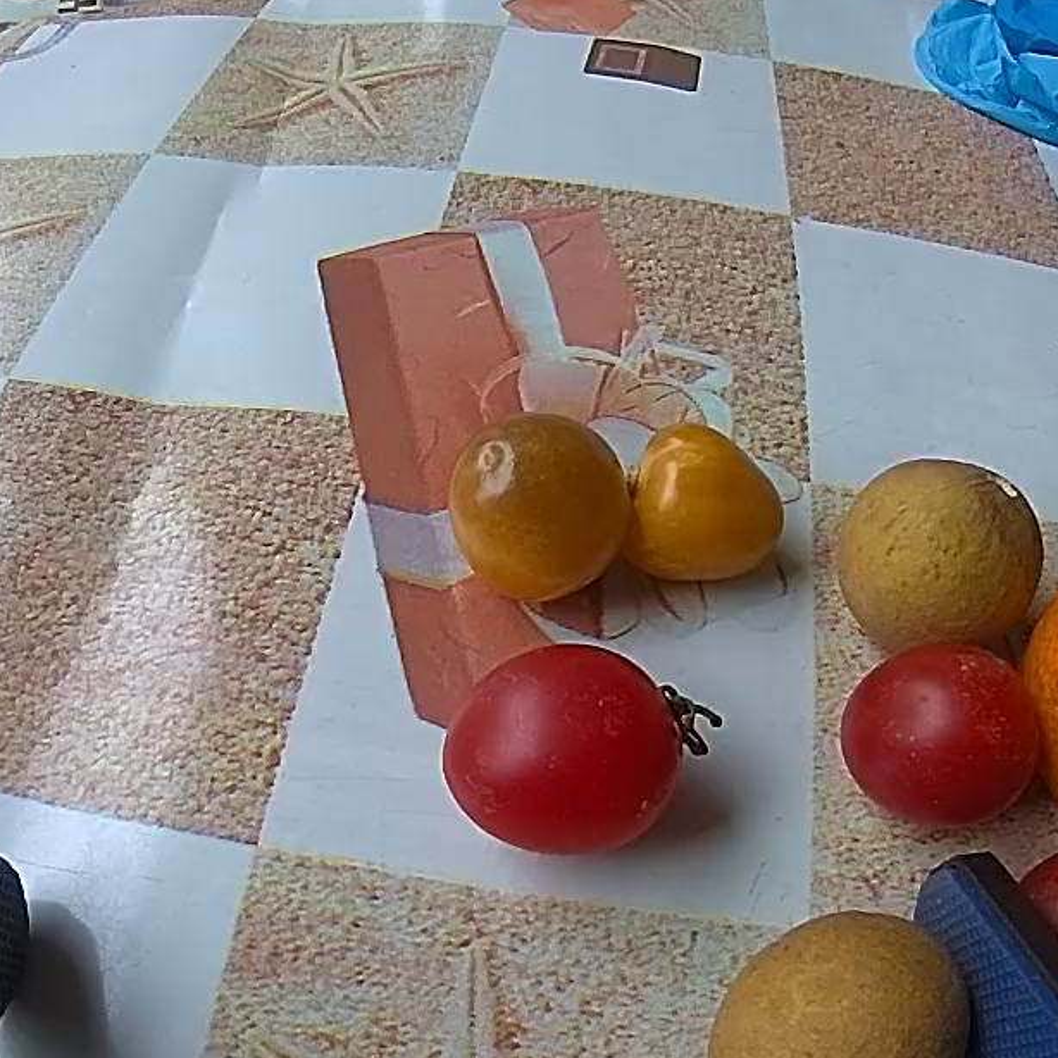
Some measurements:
* **depth reading for the large red tomato at (564, 748) (centimeters):** 10.6
* **camera depth of the small red tomato at (938, 733) (centimeters):** 10.8
* **breadth of the large red tomato at (564, 748) (centimeters):** 2.3
* **the tan round fruit at (843, 1029) camera distance (centimeters):** 8.7
